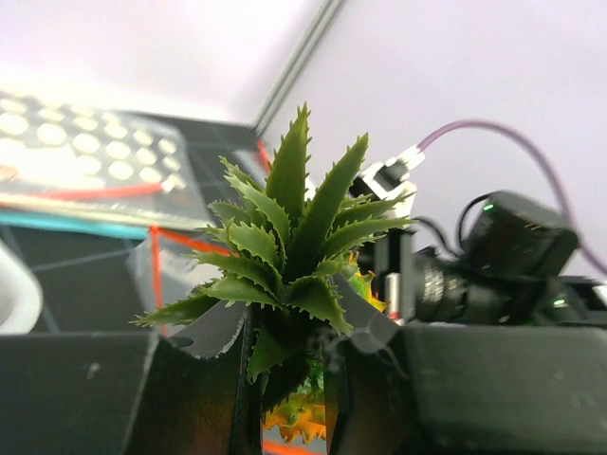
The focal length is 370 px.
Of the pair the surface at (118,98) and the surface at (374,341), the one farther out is the surface at (118,98).
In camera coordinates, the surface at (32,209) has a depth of 39cm.
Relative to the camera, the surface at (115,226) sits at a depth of 44cm.
